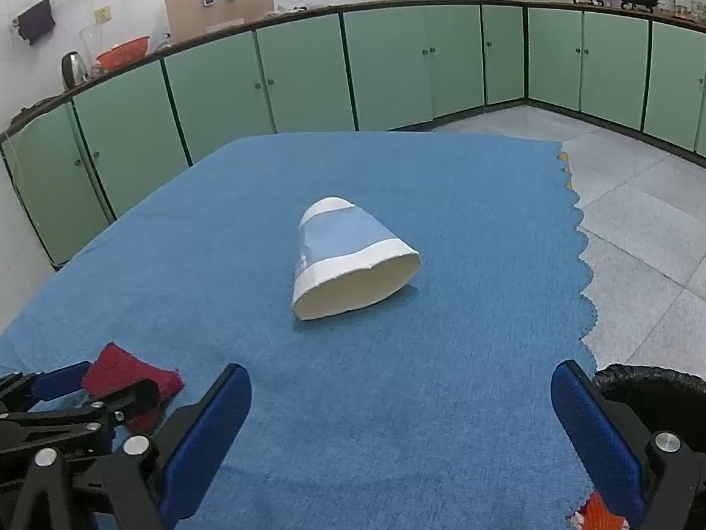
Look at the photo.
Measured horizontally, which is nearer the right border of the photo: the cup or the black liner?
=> the black liner
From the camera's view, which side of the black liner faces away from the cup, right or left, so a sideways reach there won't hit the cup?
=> right
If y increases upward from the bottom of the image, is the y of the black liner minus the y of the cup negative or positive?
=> negative
